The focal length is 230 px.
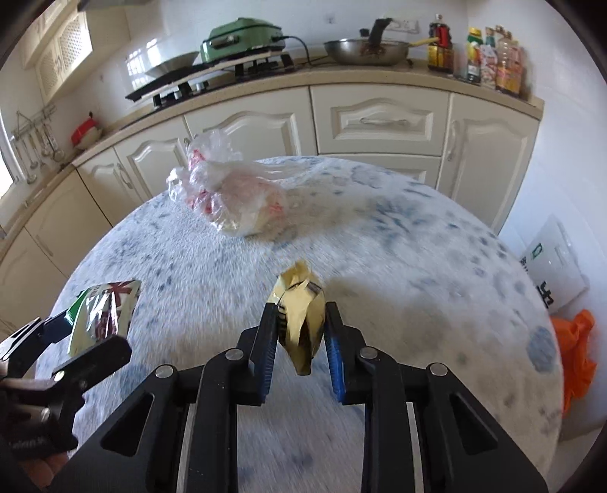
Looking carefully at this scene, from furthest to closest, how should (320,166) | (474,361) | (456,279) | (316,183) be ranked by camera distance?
(320,166)
(316,183)
(456,279)
(474,361)

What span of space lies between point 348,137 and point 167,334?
0.651 metres

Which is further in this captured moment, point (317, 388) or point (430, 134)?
point (430, 134)

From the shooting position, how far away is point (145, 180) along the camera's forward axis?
0.802 m

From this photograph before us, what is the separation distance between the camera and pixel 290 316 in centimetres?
10.4

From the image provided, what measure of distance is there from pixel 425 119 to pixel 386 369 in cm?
69.5

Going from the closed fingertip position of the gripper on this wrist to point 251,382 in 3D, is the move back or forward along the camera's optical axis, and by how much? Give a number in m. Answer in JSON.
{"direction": "back", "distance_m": 0.059}

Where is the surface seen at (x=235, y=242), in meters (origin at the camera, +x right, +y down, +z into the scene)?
(-0.057, -0.006, 0.210)

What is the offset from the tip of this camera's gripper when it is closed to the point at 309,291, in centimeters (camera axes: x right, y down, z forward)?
(0.4, -1.7, -2.1)

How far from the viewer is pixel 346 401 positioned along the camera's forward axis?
66mm

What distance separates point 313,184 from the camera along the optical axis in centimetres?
25.2

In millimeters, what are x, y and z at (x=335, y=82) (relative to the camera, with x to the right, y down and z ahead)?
(99, -433, 491)

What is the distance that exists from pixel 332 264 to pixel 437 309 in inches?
3.34

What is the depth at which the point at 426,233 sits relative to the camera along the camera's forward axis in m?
0.180

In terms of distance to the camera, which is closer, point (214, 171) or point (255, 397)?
point (255, 397)

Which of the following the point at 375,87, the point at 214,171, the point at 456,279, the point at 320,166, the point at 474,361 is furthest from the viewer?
the point at 375,87

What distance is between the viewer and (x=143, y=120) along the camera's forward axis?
59.6cm

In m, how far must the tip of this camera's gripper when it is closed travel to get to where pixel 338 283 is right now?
0.046

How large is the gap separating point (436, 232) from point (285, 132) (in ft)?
1.886

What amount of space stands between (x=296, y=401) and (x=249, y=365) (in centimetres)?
6.0

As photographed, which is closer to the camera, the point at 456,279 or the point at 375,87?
the point at 456,279

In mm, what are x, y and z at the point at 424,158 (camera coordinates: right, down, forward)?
(393, -283, 614)

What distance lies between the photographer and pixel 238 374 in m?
0.074

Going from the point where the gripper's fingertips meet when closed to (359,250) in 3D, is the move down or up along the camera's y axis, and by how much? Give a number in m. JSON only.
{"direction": "up", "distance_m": 0.036}

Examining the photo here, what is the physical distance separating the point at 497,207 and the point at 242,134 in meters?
0.993

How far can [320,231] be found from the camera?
201 mm

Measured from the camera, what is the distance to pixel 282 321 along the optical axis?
109mm
